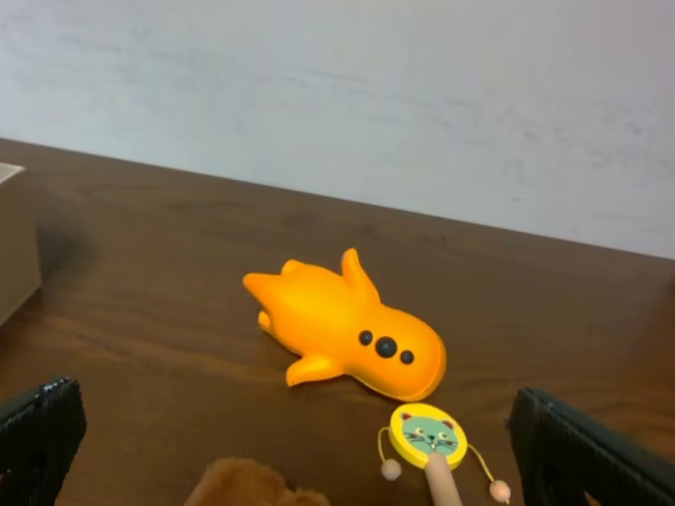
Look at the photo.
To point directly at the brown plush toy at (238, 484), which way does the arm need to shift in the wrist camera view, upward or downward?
Down.
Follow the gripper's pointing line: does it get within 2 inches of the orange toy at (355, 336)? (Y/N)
N.
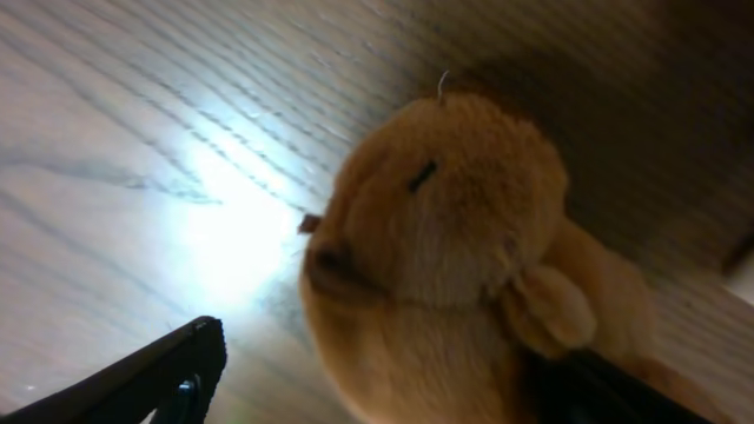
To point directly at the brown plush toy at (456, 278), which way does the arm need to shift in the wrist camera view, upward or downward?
Up.
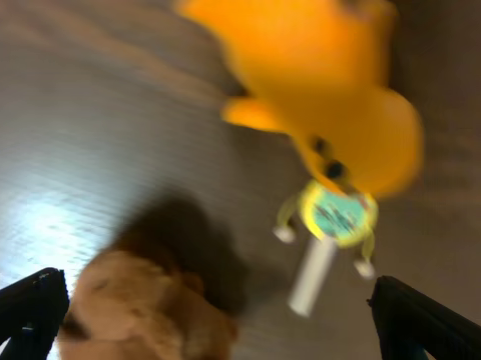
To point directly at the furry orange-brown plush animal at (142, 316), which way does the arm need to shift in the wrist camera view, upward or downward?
Down.
